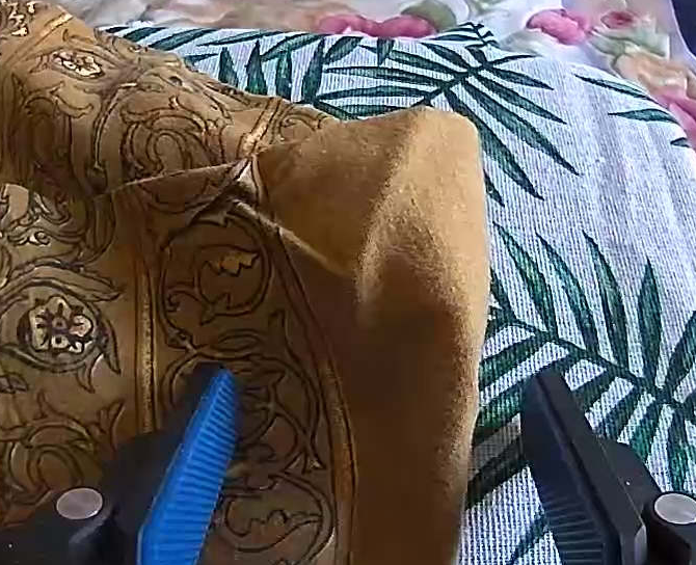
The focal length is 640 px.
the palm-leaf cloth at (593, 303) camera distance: 5.8 inches
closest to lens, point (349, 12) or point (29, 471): Point (29, 471)
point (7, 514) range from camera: 4.4 inches
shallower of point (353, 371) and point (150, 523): Point (150, 523)
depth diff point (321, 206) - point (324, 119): -0.9 inches
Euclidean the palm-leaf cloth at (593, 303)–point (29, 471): 5.2 inches
